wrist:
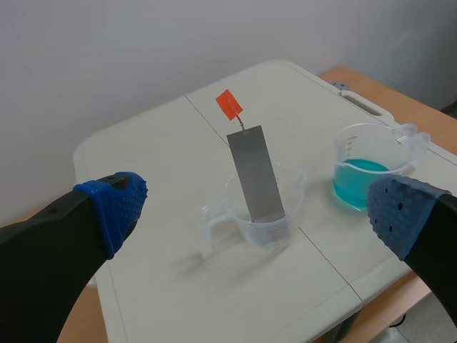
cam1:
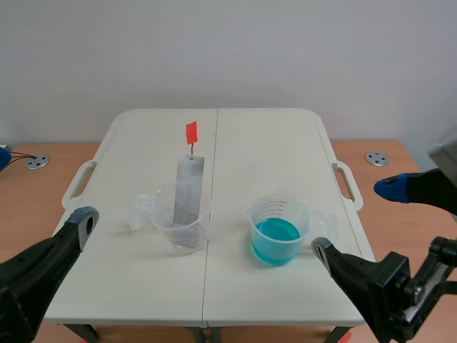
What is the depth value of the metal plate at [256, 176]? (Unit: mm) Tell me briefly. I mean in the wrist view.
Looks like 355 millimetres.
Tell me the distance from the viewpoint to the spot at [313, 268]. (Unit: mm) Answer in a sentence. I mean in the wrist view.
It's roughly 347 millimetres from the lens.
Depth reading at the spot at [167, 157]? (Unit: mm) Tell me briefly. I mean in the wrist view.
528 millimetres or so.
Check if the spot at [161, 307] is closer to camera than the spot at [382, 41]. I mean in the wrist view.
yes
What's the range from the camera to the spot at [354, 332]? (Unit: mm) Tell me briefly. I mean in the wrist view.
Estimated at 470 millimetres.
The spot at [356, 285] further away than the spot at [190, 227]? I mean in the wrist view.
no
